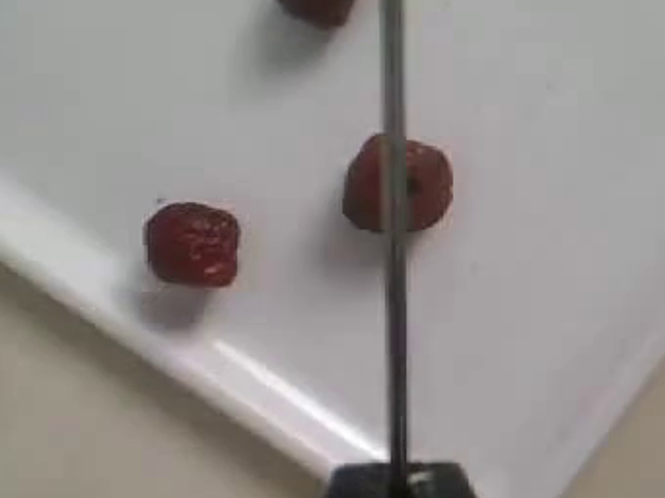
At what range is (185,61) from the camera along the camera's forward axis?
0.273 m

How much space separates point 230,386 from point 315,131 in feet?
0.250

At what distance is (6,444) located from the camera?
292mm

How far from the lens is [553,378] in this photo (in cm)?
26.3

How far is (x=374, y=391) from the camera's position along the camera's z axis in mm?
271

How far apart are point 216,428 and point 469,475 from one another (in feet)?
0.245

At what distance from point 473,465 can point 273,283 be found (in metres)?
0.077

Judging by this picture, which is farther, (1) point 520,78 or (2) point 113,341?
(2) point 113,341

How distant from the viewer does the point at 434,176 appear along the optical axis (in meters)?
0.248

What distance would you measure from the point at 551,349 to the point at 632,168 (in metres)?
0.054

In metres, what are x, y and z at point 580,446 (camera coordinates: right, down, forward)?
(0.069, 0.055, 0.261)

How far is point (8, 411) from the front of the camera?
29.1 centimetres

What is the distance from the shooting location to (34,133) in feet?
0.924

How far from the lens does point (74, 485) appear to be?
0.949 feet

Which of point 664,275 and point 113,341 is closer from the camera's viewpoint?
point 664,275

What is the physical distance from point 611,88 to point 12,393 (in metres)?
0.194

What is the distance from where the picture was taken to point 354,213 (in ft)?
0.851

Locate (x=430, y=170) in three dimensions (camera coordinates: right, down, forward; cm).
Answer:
(2.6, -2.0, 24.8)

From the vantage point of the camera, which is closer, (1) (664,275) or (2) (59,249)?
(1) (664,275)

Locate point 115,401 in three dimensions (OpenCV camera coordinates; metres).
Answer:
(-0.064, 0.045, 0.285)

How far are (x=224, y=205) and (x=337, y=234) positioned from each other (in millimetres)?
33
